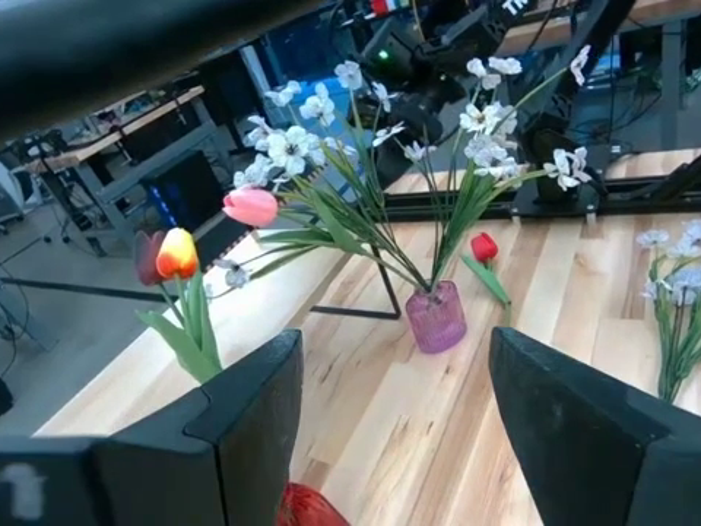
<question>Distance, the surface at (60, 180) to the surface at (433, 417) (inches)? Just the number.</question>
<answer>145.3</answer>
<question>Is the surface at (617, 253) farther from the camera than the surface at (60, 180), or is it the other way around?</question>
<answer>surface at (60, 180)</answer>
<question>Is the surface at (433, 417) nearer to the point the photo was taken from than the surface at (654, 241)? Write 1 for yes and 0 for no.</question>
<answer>1</answer>
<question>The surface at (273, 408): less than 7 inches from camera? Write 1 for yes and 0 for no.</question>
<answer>1</answer>
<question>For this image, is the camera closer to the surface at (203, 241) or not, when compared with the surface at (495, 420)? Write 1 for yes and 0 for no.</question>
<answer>0</answer>
